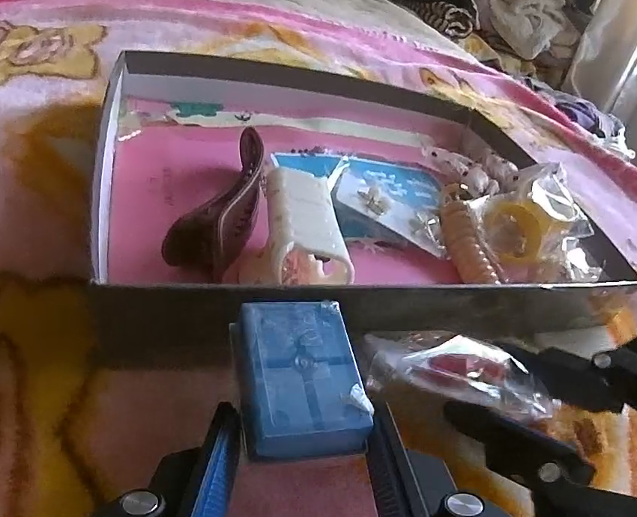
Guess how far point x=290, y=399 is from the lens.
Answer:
0.107 m
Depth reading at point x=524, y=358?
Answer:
0.160 m
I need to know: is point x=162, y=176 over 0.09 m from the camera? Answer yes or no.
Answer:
yes
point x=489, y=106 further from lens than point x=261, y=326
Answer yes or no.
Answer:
yes
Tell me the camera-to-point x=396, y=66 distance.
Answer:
0.557 m
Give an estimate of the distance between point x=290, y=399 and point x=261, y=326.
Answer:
0.023 m
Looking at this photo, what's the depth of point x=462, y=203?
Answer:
0.252 m
